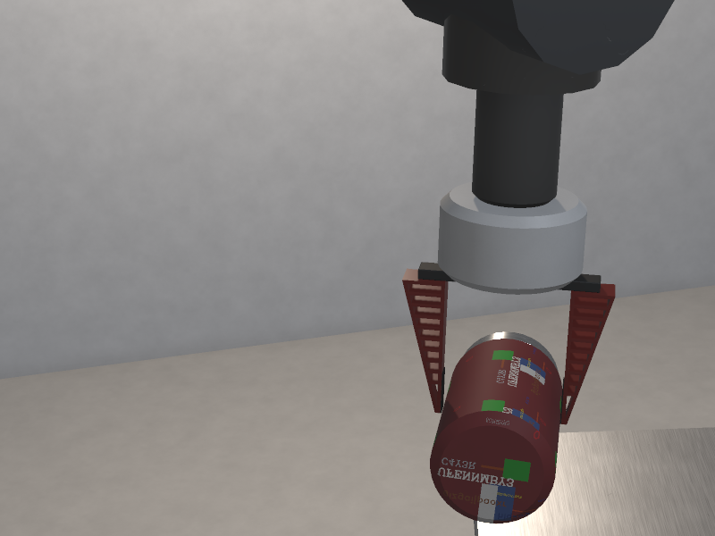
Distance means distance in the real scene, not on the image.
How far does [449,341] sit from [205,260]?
2.039 feet

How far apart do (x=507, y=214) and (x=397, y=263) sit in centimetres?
270.1

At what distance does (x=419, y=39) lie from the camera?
323.7cm

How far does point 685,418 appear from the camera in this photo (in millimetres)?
3049

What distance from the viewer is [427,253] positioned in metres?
3.458

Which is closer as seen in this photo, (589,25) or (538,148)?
(589,25)

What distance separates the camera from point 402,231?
11.231 feet

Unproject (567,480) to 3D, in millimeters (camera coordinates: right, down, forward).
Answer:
(194, 195, 1301)

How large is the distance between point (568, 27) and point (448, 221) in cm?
13.2

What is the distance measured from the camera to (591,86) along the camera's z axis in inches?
29.07

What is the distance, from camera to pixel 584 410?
10.187 ft

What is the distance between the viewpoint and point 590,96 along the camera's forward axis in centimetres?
336.5

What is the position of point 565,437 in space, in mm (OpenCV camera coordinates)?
(201, 164, 1369)

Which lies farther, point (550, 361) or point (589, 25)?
point (550, 361)

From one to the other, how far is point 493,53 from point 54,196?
2633 millimetres

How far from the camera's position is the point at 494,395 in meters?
0.784

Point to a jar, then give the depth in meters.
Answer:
(499, 430), 0.761 meters

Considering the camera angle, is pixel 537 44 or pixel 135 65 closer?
pixel 537 44
